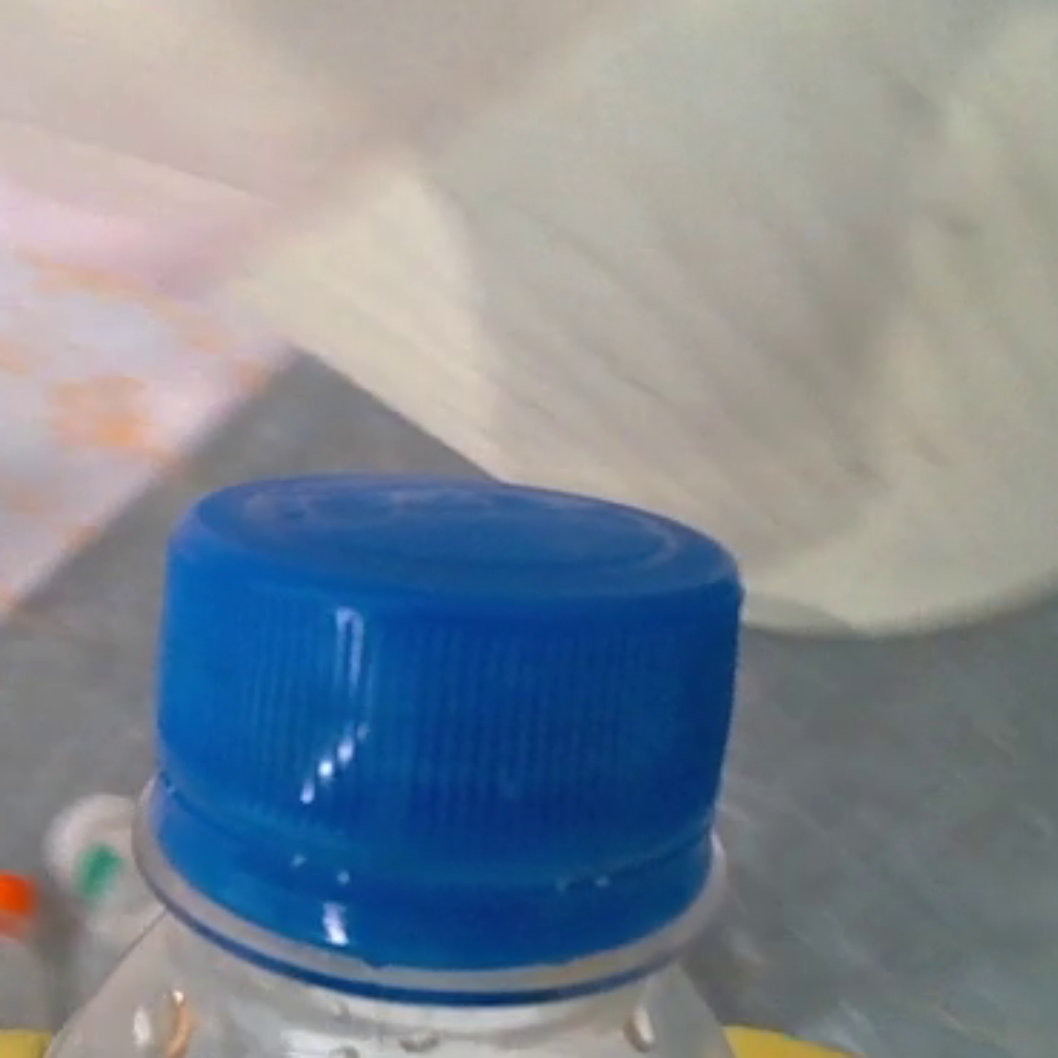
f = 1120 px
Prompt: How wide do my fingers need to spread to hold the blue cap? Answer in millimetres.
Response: 38

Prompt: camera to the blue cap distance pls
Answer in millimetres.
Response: 64

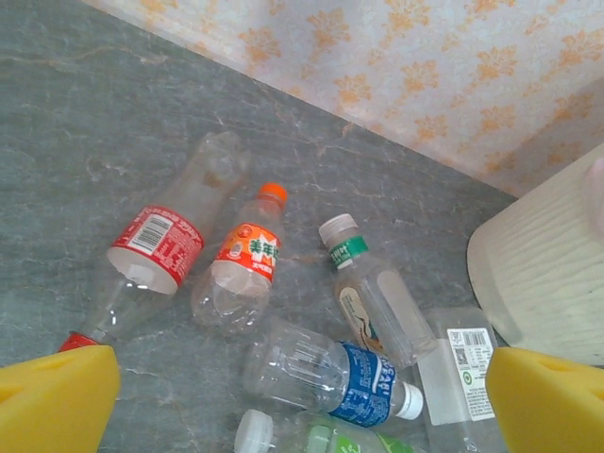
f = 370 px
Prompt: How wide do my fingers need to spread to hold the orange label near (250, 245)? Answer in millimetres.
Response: 46

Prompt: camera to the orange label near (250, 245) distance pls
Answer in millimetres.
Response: 319

